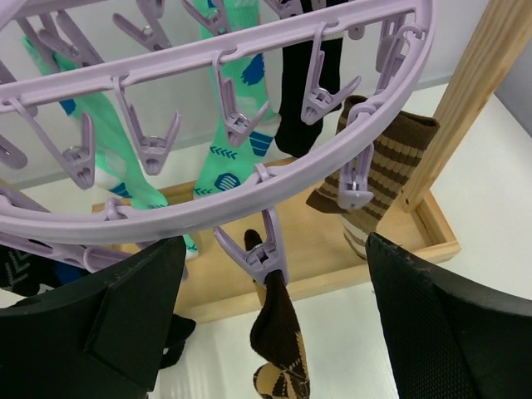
Between the brown striped sock at (383, 170) and the mint socks at (229, 160), my fingertips are closest to the brown striped sock.
